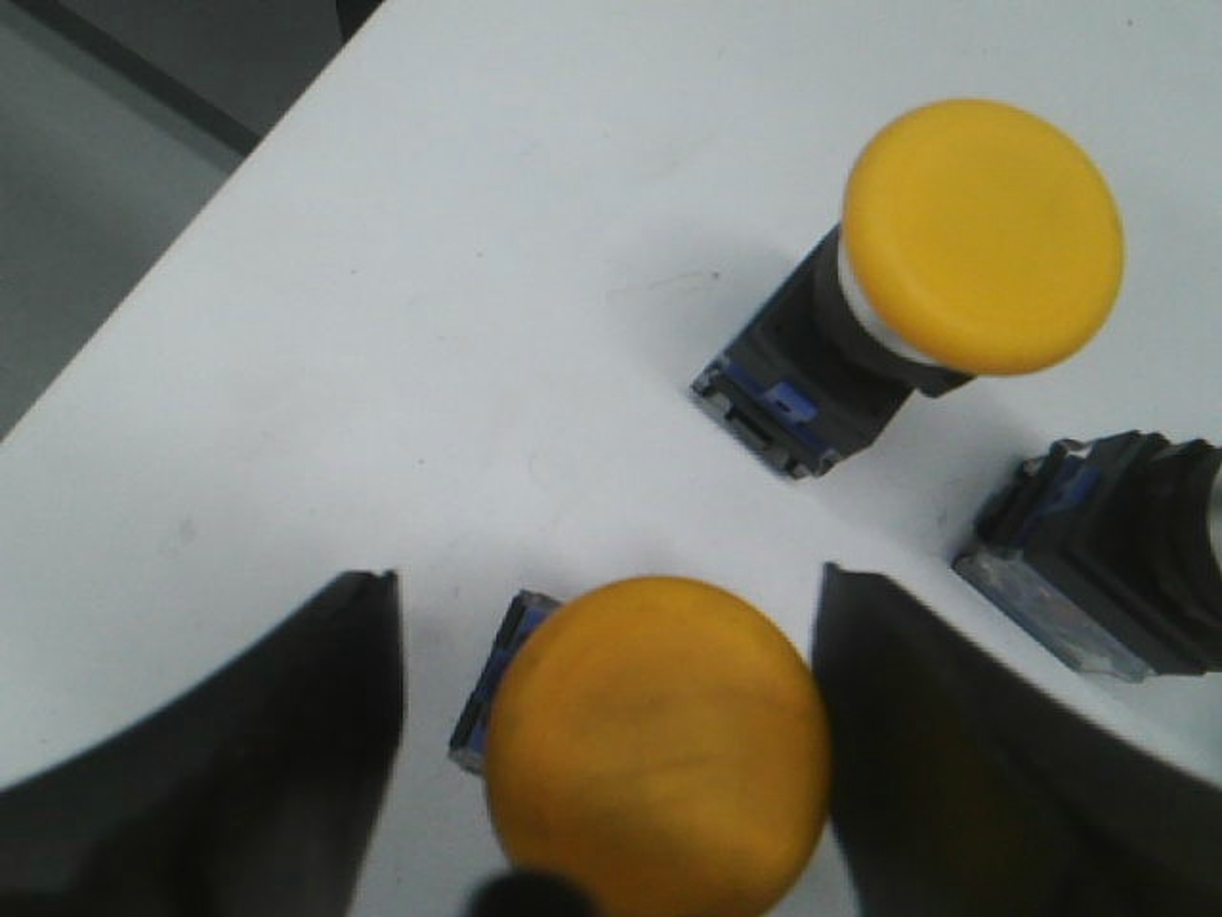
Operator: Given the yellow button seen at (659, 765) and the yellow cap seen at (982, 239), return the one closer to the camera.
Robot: The yellow button.
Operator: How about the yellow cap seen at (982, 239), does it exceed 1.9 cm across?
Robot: Yes.
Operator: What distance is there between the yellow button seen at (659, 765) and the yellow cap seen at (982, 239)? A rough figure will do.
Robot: ~7 cm.
